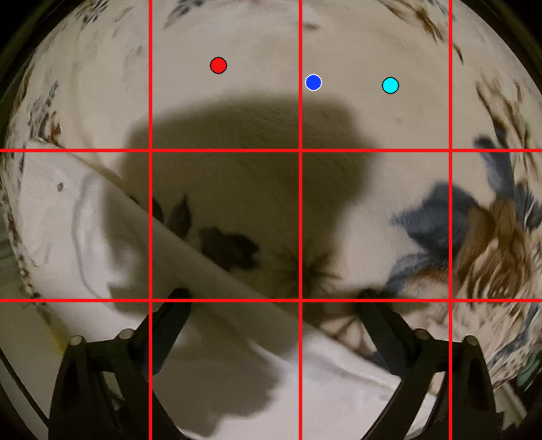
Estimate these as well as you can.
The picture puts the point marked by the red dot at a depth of 0.106 m.
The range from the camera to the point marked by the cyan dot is 0.092 m.
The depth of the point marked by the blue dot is 0.099 m.
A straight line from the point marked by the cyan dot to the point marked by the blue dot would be 0.050 m long.
